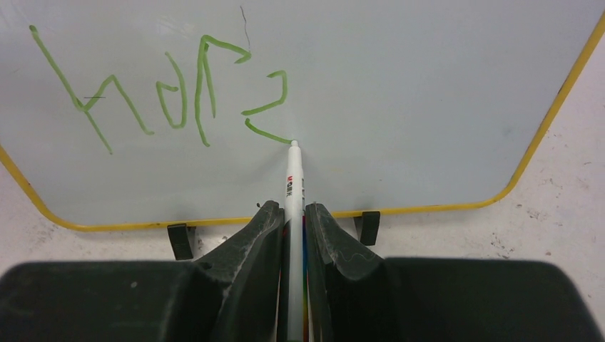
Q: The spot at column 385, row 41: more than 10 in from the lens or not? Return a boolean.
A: False
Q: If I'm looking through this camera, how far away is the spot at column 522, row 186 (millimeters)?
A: Roughly 293 mm.
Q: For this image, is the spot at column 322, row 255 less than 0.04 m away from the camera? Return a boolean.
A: False
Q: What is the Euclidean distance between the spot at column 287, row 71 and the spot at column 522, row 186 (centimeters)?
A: Around 26.6 cm.
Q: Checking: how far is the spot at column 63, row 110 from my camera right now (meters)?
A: It's about 0.168 m away.
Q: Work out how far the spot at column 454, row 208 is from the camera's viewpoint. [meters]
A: I'd estimate 0.235 m.
